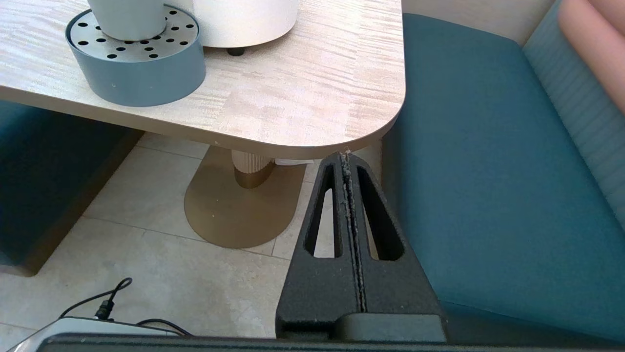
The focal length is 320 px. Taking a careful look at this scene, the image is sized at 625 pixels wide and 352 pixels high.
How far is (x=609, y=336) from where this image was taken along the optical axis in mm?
548

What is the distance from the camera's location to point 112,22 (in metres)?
0.29

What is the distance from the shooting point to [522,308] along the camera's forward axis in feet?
1.83
